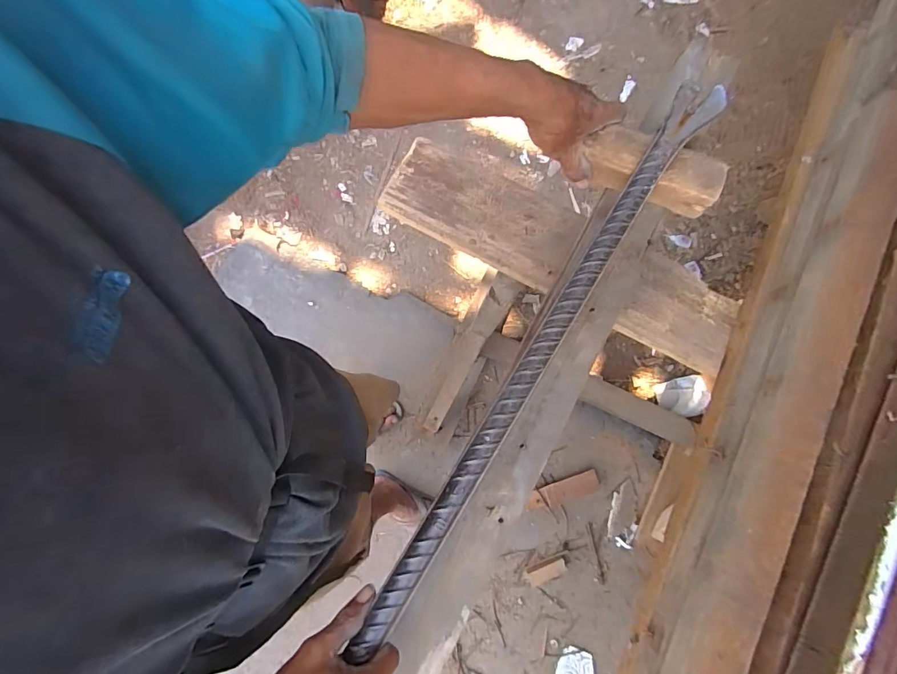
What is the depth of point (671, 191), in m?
0.497
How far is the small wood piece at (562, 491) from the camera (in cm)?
126.6
